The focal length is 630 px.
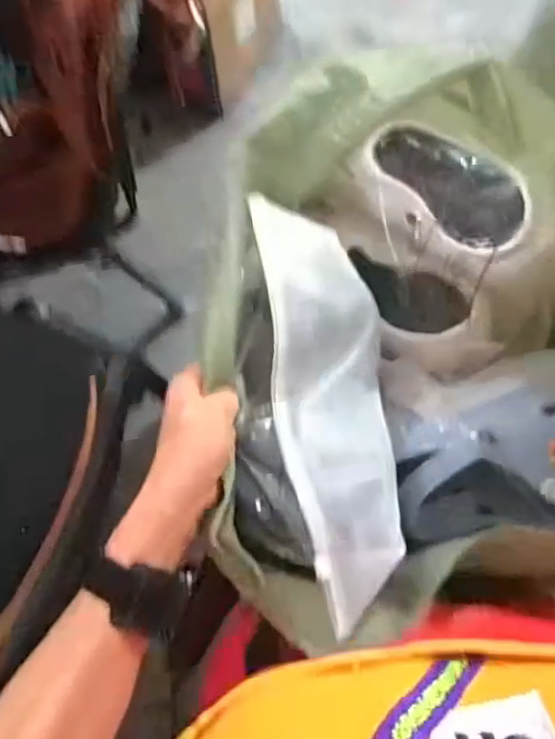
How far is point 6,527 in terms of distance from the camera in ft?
4.31

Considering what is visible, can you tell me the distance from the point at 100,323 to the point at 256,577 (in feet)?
3.64

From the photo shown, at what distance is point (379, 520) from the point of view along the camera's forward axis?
1.353ft

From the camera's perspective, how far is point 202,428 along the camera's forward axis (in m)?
0.41

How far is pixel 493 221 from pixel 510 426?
161 millimetres

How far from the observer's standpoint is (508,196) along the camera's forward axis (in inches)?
17.71

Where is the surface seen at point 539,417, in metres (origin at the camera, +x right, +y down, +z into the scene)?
(0.208, 0.035, 0.506)

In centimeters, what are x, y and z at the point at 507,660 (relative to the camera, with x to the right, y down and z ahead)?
(8.8, 10.9, 25.6)

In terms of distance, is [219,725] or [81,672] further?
[81,672]

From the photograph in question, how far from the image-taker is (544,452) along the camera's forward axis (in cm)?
50.2

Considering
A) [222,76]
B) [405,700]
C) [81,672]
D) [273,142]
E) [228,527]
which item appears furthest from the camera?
[222,76]

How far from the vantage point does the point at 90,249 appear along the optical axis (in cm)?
112.3

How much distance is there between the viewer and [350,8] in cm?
175.6

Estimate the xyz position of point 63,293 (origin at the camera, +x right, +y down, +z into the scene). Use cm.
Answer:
(-45.4, -16.9, 134.2)

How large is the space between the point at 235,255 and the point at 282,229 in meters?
0.04

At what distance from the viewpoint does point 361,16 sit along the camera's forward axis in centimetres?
176.5

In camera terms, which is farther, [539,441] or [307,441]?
[539,441]

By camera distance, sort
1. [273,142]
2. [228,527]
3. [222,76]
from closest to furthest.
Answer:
[228,527], [273,142], [222,76]

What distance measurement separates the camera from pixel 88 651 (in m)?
0.37

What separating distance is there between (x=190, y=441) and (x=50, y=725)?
161 mm

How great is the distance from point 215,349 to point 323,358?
8.2 centimetres

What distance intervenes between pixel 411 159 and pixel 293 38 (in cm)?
138.3

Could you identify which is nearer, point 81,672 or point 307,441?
point 81,672
